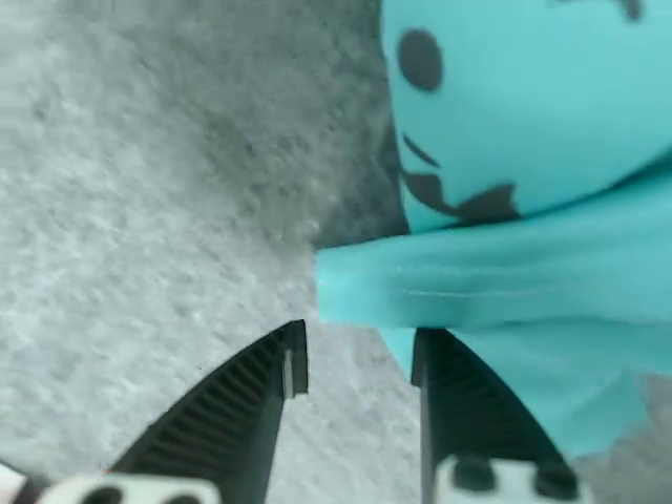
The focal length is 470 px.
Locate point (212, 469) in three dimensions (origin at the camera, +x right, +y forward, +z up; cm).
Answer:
(-2.1, 8.1, -3.7)

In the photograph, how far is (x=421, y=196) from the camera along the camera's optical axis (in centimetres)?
13.9

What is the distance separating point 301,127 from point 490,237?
64mm

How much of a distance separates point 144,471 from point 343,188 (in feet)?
0.304

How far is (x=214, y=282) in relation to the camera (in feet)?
0.511

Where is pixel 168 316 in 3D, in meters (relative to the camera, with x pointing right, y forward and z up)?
(-0.056, 0.161, -0.022)

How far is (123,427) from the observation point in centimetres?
17.7

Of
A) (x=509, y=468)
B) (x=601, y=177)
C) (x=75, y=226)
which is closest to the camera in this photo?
(x=509, y=468)

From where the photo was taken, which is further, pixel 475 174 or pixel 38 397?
pixel 38 397

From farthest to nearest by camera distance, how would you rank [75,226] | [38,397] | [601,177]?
[38,397]
[75,226]
[601,177]

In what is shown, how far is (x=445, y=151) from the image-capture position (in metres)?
0.131

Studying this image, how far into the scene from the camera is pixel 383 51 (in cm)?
12.8

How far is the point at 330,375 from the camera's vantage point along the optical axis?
167 millimetres

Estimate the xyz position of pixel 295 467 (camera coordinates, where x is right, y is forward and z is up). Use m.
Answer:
(-0.015, 0.183, -0.083)

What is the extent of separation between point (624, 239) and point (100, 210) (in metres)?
0.156

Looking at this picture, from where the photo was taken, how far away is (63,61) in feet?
0.435

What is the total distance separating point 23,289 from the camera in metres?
0.158

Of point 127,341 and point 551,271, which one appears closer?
point 551,271

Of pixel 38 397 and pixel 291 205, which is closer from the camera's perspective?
pixel 291 205

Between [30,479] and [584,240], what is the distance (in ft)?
0.721

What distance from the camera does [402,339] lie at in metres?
0.144

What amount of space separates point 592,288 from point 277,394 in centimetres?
9.9

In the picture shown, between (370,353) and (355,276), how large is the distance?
0.111 ft
